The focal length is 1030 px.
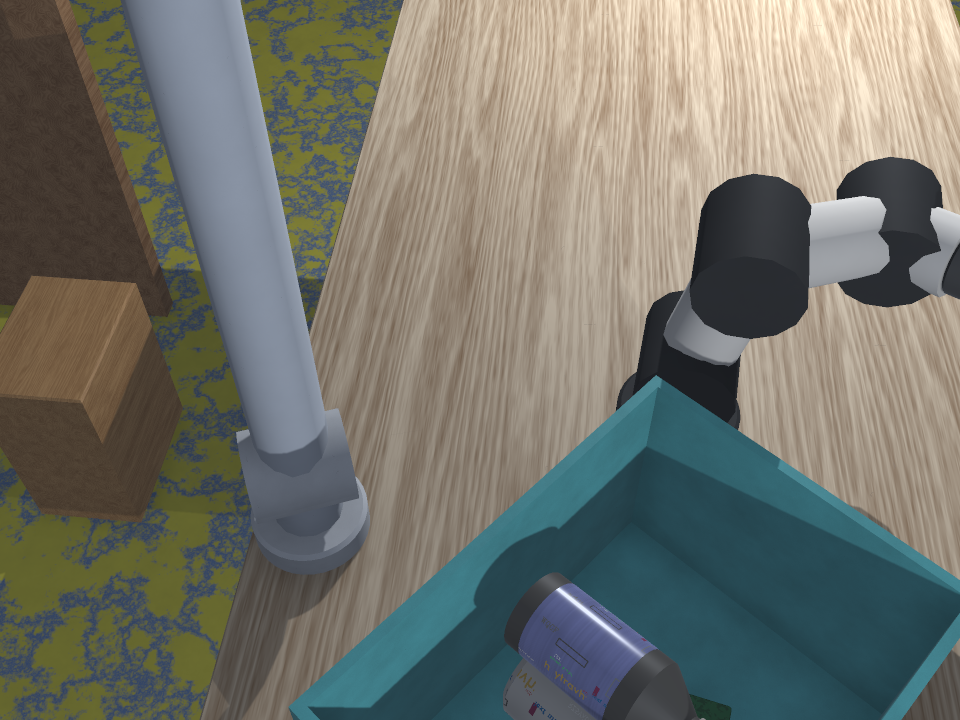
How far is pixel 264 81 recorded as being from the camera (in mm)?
3020

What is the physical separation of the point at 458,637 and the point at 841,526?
0.32 meters

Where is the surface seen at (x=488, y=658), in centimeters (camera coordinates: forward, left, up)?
(92.9, -0.8, -27.0)

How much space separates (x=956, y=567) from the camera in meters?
1.00

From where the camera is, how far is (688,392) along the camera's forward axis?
982 millimetres

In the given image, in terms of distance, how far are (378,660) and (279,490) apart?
22.4 cm

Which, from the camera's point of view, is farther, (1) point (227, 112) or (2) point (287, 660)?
(2) point (287, 660)

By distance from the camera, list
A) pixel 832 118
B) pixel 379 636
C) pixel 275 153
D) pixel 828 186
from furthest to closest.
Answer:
1. pixel 275 153
2. pixel 832 118
3. pixel 828 186
4. pixel 379 636

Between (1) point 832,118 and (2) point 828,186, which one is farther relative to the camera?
(1) point 832,118

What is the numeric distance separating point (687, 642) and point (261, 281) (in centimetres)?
51.6

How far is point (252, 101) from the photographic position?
0.65 meters

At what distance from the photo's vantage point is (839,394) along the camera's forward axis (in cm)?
113.8

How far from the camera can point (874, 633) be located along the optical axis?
0.84 m

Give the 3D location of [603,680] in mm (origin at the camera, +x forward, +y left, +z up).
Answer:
(725, -87, -226)

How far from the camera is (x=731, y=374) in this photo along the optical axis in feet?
3.22

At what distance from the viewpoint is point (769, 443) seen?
3.595 feet

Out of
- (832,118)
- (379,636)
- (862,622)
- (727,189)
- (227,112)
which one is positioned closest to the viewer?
(227,112)

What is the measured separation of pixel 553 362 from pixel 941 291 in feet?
1.35

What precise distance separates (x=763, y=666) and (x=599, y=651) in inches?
10.69

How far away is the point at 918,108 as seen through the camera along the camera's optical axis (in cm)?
147.2

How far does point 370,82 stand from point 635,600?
91.98 inches

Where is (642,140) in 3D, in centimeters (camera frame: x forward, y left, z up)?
(143.0, -22.6, 30.6)

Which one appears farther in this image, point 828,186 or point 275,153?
point 275,153
